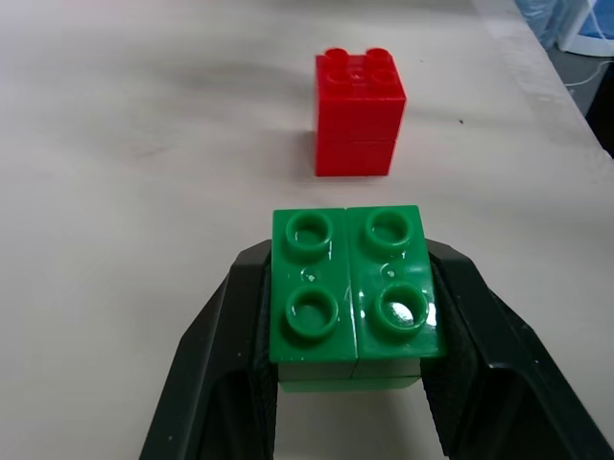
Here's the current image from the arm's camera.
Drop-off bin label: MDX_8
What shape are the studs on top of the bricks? Round, like short cylinders
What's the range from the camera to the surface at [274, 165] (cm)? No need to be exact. 15
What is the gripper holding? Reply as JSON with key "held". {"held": "green toy bricks"}
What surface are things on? They are on a pale, whitish tabletop.
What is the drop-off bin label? MDX_8
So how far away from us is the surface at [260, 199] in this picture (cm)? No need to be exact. 14
